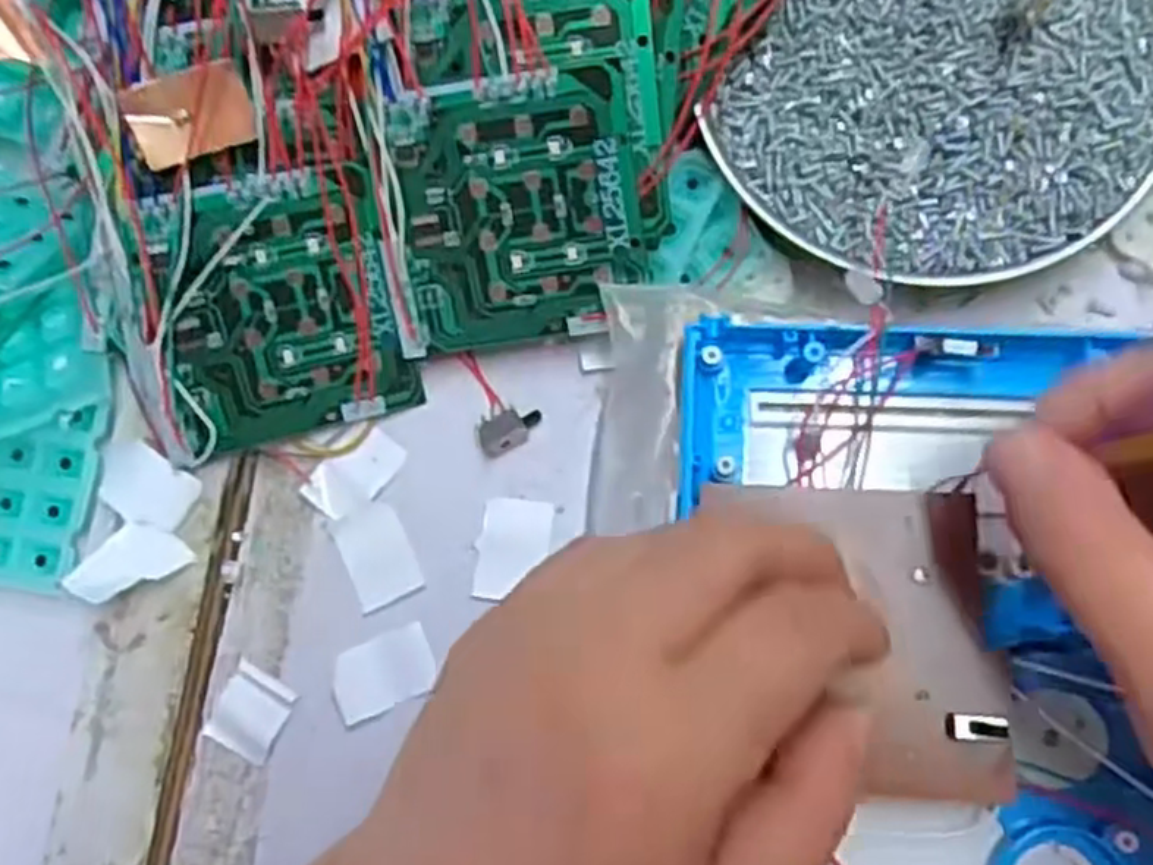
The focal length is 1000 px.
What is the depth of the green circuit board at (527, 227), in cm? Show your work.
Opposite edges: (497, 77), (538, 338)
Actual size ≈ 7.4 cm
Apparent size = √((538 - 497)² + (338 - 77)²) = 264 px
Distance = focal length × actual size / apparent size = 1000 × 7.4 / 264 = 28.0 cm
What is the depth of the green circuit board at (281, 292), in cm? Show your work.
Opposite edges: (246, 174), (308, 433)
Actual size ≈ 7.4 cm
Apparent size = √((308 - 246)² + (433 - 174)²) = 266 px
Distance = focal length × actual size / apparent size = 1000 × 7.4 / 266 = 27.8 cm
